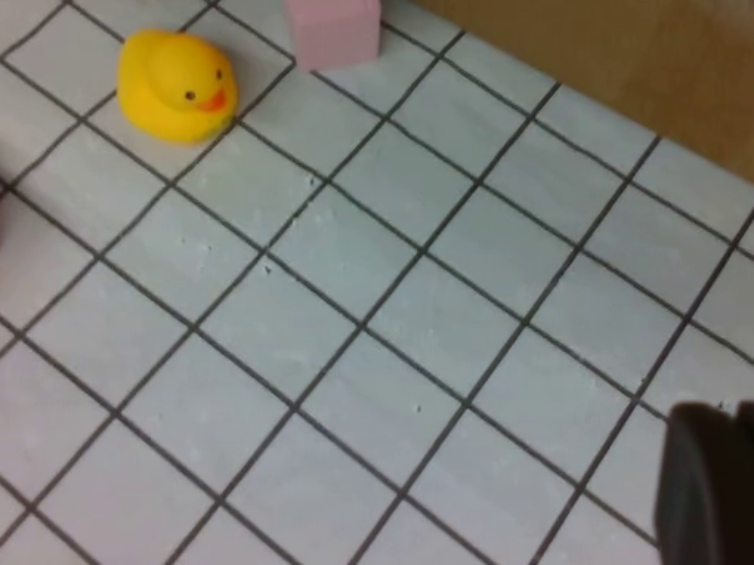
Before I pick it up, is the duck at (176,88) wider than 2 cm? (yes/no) yes
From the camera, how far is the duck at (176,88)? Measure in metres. 0.336 m
